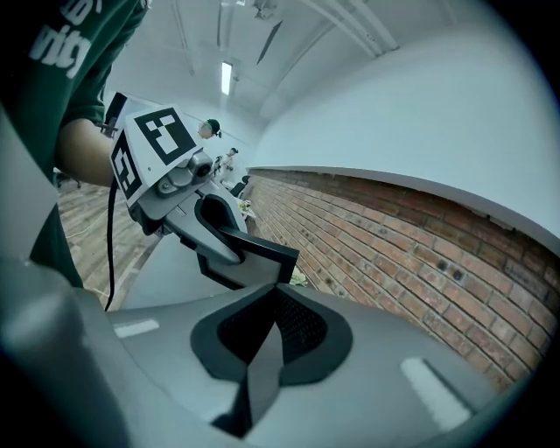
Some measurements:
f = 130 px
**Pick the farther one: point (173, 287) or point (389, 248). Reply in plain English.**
Point (389, 248), by depth.

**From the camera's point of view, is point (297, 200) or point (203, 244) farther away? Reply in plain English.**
Point (297, 200), by depth.

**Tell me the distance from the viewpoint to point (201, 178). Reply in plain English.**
About 5.7 inches from the camera.

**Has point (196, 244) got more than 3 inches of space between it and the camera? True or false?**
True

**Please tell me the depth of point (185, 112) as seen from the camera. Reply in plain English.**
It's about 106.0 inches away.

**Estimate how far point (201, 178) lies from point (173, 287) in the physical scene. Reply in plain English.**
Roughly 14.8 inches in a straight line.

